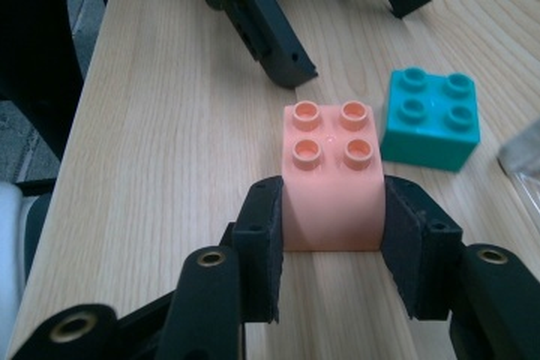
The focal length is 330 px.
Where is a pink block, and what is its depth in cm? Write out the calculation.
Location: (333, 195)
Edges: (282, 176), (383, 176)
Span in the image = 383 - 282 = 101 px
True span ≈ 2.6 cm
Depth = focal length × true span / span in the image = 330 × 2.6 / 101 = 8.5 cm
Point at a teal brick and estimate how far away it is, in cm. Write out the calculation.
Location: (432, 131)
Edges: (386, 112), (477, 125)
Span in the image = √((477 - 386)² + (125 - 112)²) = 92 px
True span ≈ 3.0 cm
Depth = focal length × true span / span in the image = 330 × 3.0 / 92 = 10.8 cm
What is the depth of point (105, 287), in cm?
10.0
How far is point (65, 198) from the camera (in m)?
0.117
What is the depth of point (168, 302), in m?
0.063
